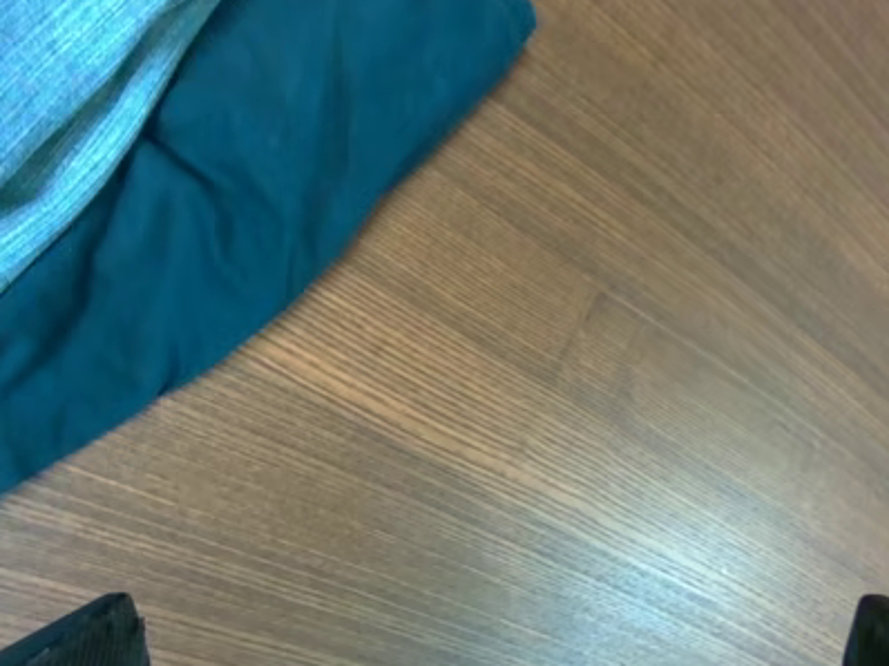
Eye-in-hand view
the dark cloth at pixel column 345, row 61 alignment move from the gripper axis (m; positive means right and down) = [-0.05, -0.06]
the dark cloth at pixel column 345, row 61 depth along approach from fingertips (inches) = 8
